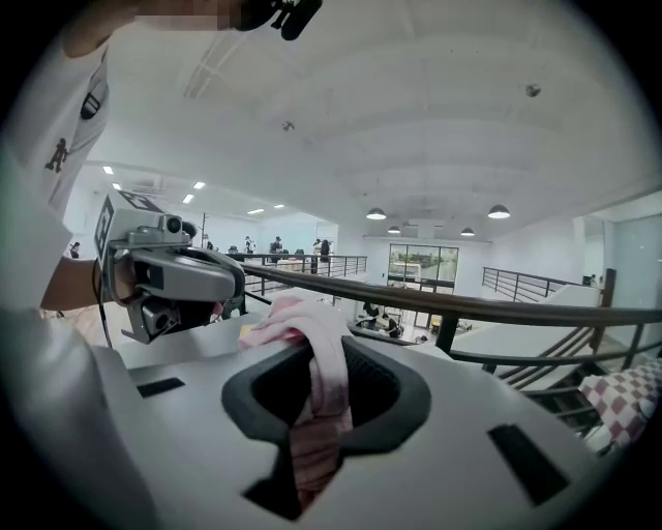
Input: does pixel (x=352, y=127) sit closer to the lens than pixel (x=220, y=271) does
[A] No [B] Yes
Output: [A] No
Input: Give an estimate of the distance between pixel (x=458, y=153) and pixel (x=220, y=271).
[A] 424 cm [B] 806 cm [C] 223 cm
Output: [A] 424 cm
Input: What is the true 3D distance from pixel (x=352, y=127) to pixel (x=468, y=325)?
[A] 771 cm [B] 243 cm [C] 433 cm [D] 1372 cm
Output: [A] 771 cm
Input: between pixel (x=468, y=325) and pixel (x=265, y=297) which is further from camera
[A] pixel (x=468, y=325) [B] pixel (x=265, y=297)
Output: [A] pixel (x=468, y=325)
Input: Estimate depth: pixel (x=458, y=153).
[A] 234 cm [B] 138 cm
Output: [A] 234 cm
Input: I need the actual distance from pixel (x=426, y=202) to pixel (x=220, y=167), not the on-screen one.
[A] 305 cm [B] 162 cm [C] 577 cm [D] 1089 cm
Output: [C] 577 cm
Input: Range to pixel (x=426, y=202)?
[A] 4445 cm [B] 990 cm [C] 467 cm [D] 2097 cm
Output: [C] 467 cm
